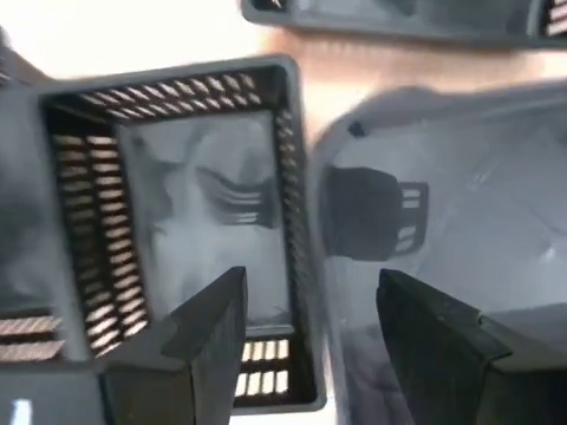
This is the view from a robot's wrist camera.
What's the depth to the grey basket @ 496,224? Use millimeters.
212 millimetres

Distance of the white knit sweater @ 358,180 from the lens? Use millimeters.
I can't see the white knit sweater here.

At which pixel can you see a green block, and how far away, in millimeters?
I can't find the green block in this picture.

